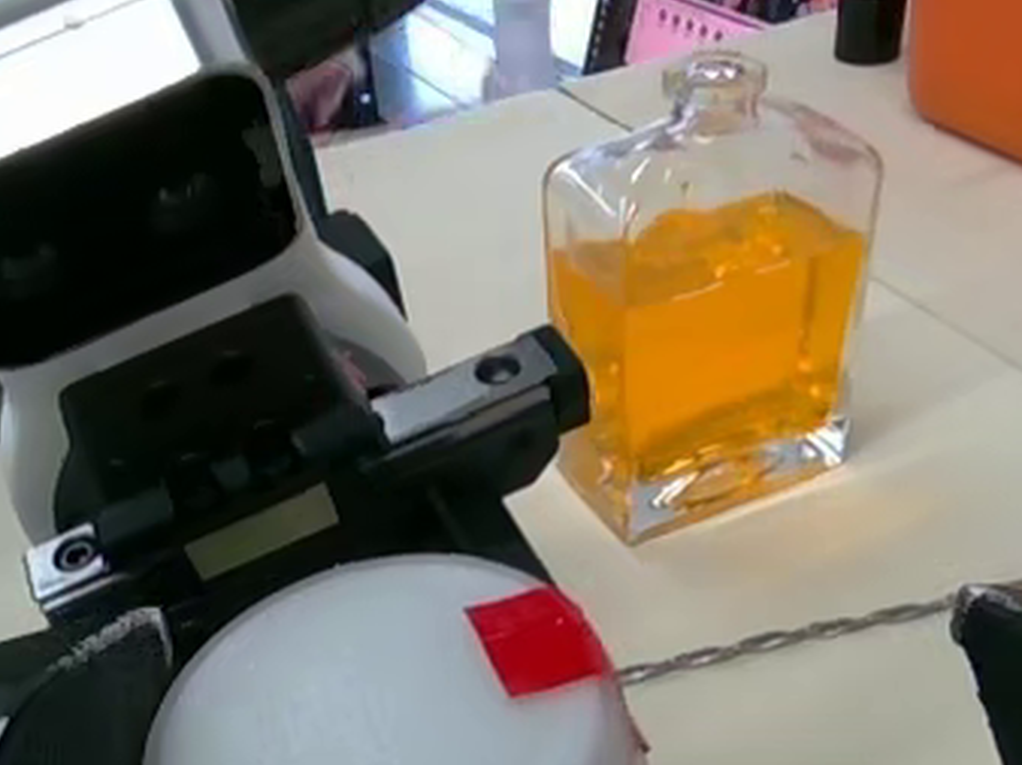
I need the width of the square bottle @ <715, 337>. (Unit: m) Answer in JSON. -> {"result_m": 0.099}
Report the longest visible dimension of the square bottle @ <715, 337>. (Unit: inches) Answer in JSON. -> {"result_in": 5.6}
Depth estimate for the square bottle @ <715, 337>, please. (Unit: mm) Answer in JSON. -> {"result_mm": 356}
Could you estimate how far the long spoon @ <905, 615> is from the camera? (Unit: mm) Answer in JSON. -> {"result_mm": 357}
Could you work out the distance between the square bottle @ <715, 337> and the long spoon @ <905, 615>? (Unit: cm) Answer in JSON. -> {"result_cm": 10.1}
